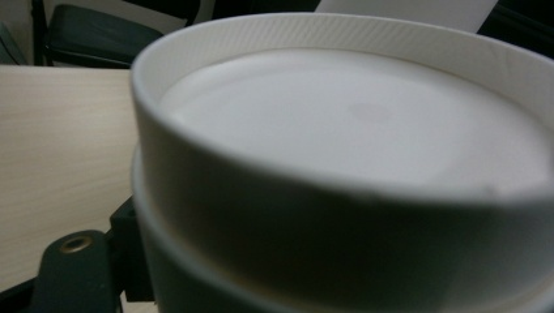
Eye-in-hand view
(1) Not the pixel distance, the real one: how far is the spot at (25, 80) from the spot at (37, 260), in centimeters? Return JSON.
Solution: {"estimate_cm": 26.7}
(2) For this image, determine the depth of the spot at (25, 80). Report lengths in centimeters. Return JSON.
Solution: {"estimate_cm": 36.5}
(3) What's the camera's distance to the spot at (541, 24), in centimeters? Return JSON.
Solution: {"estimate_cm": 82.0}
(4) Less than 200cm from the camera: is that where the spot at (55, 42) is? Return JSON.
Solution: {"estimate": true}
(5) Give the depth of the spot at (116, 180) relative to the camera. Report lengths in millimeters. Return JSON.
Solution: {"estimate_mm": 309}
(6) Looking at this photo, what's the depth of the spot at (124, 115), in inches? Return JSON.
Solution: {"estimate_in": 15.5}
